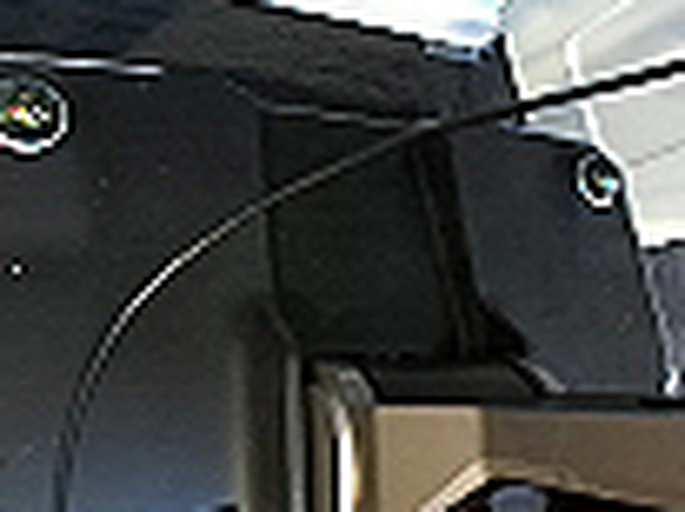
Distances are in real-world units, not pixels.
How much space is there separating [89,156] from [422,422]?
0.983ft

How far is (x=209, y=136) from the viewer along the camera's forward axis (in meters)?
0.475

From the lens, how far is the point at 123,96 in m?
0.452

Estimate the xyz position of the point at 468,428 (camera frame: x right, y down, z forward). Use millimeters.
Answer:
(58, 80, 274)

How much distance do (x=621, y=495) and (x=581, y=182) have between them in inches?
18.86

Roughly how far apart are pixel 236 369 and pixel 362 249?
0.574ft

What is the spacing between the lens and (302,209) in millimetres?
529

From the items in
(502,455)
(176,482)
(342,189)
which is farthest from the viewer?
(342,189)

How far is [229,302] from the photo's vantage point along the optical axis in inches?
17.03

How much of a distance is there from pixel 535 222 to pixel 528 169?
0.194ft

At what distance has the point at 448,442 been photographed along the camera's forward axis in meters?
0.283

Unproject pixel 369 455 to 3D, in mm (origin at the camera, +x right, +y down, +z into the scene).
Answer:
(15, 113, 332)

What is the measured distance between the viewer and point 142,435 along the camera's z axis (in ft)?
1.238

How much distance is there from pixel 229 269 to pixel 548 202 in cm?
34.6

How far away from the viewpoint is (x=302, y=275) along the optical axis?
1.636 feet

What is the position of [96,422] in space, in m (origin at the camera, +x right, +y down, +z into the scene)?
(-0.157, 0.106, 0.368)

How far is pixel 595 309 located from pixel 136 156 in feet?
1.468

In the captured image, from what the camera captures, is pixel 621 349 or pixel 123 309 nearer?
pixel 123 309

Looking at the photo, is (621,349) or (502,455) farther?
(621,349)

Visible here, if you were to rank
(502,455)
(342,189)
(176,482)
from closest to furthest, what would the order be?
1. (502,455)
2. (176,482)
3. (342,189)

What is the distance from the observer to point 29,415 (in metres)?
0.354

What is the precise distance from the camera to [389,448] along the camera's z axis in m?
0.315

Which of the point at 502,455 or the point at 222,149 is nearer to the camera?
the point at 502,455
